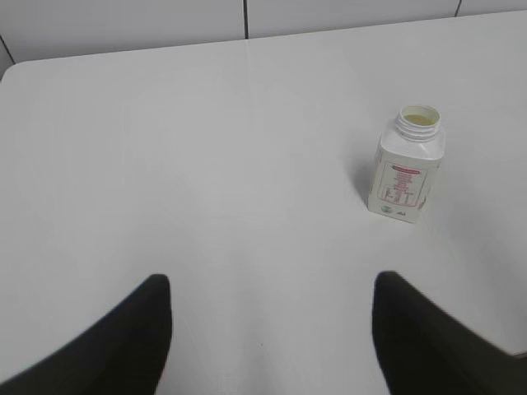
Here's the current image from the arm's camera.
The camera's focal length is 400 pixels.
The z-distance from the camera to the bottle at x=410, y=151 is 323 mm.
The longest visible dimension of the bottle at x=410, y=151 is 105 mm.
